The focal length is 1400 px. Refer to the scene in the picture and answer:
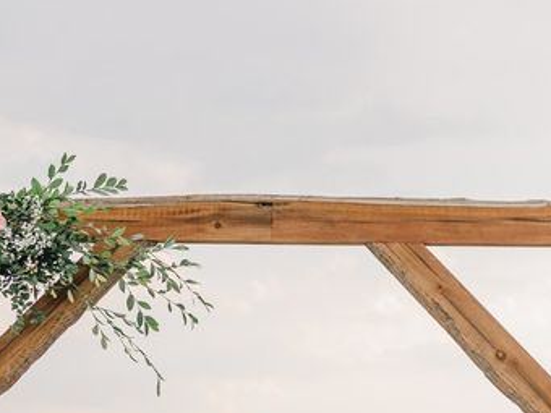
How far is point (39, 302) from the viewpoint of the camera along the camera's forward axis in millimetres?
4557

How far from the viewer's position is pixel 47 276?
448 centimetres

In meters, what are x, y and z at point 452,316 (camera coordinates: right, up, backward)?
(0.61, -0.38, -4.86)

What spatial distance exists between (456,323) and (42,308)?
1.42m

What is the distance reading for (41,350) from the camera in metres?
4.55

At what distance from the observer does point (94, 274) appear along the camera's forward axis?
176 inches

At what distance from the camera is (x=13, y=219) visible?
4475mm

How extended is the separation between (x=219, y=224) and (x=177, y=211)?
15cm

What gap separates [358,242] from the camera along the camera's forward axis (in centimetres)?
478

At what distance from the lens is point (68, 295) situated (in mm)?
4464

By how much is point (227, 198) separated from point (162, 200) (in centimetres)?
22

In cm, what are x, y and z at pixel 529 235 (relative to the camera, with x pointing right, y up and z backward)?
(89, -10, -498)

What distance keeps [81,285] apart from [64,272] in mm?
95

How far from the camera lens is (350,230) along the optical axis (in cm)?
476

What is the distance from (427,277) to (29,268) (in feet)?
4.46

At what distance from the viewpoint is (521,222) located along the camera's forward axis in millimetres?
4960

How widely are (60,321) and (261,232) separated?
731 millimetres

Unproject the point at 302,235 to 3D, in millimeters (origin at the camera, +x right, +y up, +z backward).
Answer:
(90, -98, -4728)
